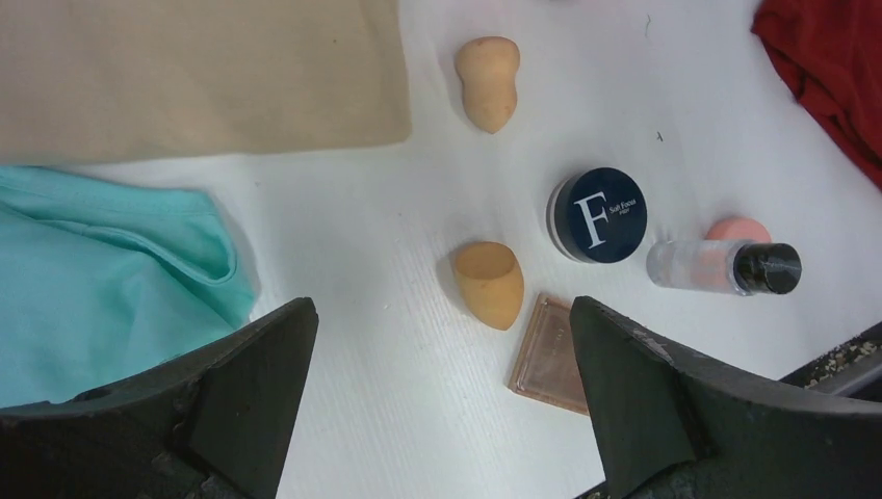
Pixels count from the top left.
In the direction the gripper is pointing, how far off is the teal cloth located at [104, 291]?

4 centimeters

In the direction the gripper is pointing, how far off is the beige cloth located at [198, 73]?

14 centimeters

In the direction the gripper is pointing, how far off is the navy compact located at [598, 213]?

12 centimeters

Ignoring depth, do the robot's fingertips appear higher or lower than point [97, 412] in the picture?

Higher

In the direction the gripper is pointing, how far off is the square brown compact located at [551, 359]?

5 centimeters

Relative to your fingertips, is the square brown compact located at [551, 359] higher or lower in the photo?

Lower

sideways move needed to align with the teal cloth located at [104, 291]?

Left 16 centimeters

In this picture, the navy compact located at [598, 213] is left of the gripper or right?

Right

